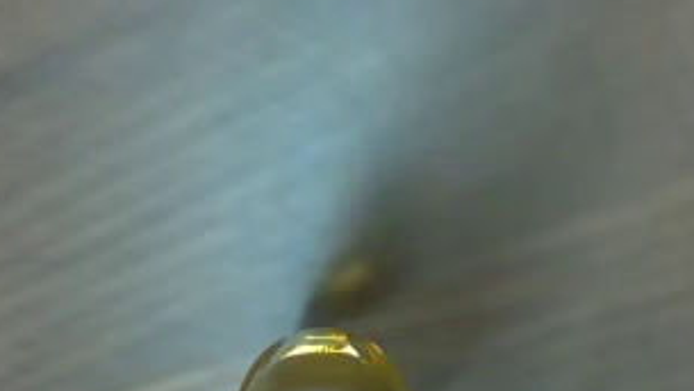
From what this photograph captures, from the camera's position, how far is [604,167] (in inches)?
9.38

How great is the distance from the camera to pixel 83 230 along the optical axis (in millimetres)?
247

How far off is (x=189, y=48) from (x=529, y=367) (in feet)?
0.50

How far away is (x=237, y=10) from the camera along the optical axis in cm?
24.2

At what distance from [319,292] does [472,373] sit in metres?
0.06

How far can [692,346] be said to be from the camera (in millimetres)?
239

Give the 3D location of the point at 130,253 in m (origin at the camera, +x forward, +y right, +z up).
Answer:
(0.247, -0.073, -0.020)

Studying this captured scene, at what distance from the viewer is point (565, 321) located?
9.49 inches

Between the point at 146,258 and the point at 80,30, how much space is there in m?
0.08

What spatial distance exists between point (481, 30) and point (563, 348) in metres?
0.11

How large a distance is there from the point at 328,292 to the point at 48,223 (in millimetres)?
97

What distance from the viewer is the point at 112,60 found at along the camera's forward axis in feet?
0.80

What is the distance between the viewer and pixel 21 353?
0.25 meters

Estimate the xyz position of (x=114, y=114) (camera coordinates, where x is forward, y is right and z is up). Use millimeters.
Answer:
(245, -76, 26)

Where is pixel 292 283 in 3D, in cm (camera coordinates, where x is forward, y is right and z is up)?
(24.5, -1.8, -2.9)

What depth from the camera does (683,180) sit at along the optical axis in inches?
9.34

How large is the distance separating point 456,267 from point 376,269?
0.03 meters

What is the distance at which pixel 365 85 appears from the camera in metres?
0.24
